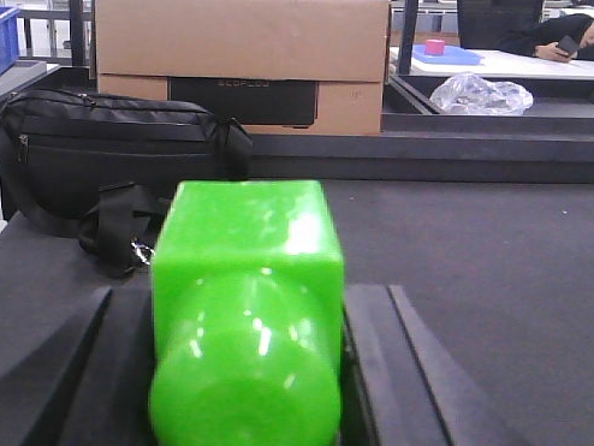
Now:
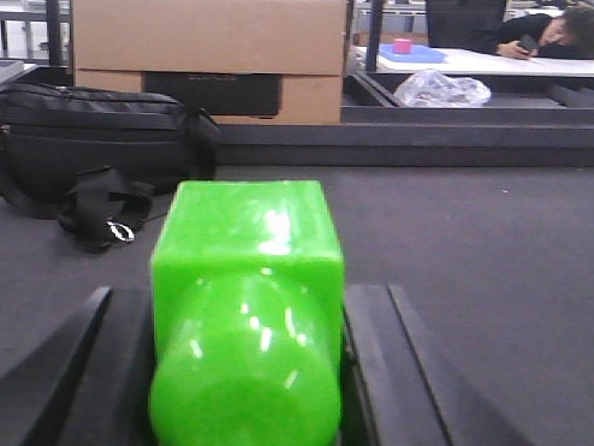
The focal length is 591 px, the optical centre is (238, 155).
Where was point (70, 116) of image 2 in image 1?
[92, 125]
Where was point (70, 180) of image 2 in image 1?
[92, 195]
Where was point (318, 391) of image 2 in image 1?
moved
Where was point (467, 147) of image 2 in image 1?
[518, 160]
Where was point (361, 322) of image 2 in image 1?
on the gripper
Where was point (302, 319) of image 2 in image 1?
moved
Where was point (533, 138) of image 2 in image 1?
[591, 152]
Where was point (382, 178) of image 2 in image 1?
[426, 194]
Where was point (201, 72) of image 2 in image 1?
[231, 78]
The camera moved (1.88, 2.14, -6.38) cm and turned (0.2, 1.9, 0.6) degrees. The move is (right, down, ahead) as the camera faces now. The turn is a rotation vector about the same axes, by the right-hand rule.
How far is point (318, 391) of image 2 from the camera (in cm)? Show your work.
Match in image 1: it moved, so can't triangulate
Depth by eye: about 8.1 cm
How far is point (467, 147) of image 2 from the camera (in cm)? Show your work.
Match in image 1: (518, 160)
Lens distortion: small
Corrected for the turn = (518, 160) rotated by (-0.2, -1.9, -0.6) degrees = (494, 159)
Parallax in x = 494 - 467 = 27 px
Pixels from centre = 494 - 238 = 256 px
Depth = (focal length * move right - pixels from centre * move ahead) / parallax = (591 * 1.88 - 256 * (-6.38)) / 27 = (1111.08 - (-1633.28)) / 27 = 2744.36 / 27 = 101.6 cm
